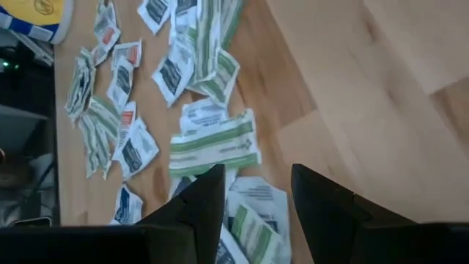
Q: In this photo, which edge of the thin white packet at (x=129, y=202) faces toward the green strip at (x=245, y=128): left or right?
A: right
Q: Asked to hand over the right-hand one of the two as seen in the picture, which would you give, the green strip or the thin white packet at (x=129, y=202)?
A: the green strip
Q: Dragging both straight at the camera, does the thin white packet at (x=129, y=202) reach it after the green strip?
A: yes
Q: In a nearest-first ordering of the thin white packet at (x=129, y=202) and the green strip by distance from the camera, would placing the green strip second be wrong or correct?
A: wrong
